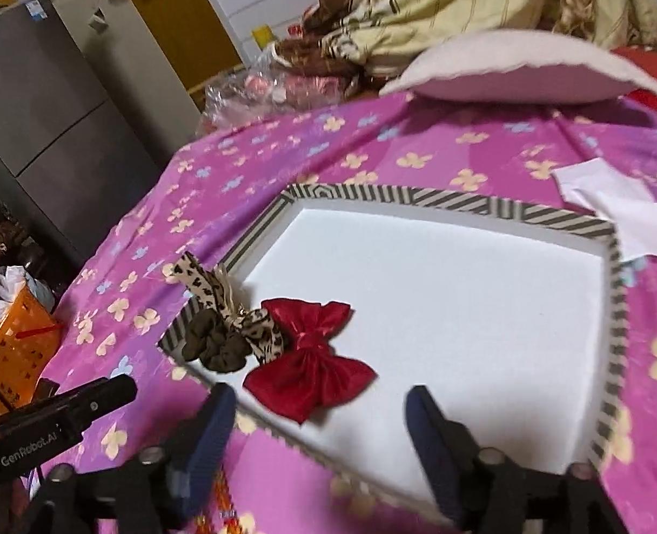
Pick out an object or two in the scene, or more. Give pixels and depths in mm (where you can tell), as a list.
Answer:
- grey fridge (41,112)
- leopard-print bow (262,337): 241 mm
- red bow (311,361): 212 mm
- striped-rim tray (440,199): 271 mm
- orange basket (11,356)
- white pillow (511,67): 308 mm

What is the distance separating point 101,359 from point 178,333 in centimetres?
16.9

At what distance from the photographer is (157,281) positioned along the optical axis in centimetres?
38.6

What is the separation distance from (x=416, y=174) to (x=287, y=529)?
1.184 feet

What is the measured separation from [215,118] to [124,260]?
0.471 m

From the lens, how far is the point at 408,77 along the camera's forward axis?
372mm

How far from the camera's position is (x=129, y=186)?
1.223m

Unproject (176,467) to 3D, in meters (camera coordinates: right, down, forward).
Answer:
(-0.038, 0.050, 0.066)

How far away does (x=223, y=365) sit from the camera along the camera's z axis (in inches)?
9.73

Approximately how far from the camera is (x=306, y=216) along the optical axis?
0.371 m

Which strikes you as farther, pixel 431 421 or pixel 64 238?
pixel 64 238

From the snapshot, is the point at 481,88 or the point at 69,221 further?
the point at 69,221

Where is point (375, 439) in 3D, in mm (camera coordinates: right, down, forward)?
(30, 104, 180)

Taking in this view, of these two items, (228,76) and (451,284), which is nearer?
(451,284)

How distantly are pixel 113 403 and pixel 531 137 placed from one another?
0.509 m

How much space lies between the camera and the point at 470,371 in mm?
189

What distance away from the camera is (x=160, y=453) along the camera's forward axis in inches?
2.71

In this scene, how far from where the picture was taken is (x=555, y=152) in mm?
314
